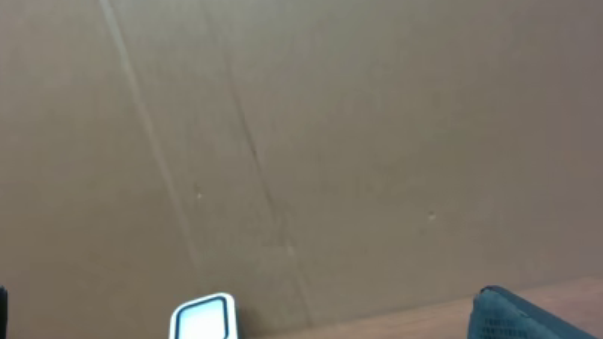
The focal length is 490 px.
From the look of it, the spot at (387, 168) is 629 mm from the camera.
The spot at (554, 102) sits 581 mm from the camera.
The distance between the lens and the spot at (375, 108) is 611 mm.
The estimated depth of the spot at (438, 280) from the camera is 657 mm.
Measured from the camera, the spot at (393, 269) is 663 mm away.
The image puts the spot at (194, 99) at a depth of 643 mm.
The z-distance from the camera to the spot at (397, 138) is 617 mm.
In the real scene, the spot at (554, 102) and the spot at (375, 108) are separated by 197 mm, point to point.
